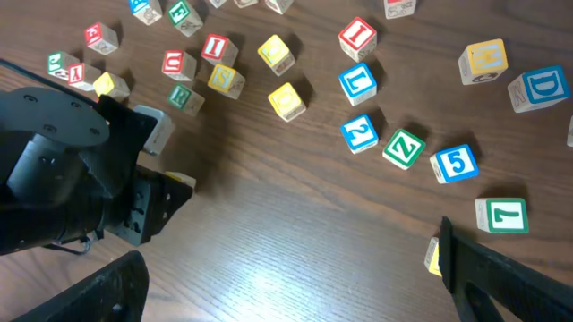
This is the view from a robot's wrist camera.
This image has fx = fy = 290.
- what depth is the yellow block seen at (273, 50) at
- 337mm
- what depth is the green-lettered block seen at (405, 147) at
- 284mm
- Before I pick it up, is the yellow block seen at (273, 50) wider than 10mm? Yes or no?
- yes
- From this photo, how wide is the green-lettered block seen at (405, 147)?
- 30mm
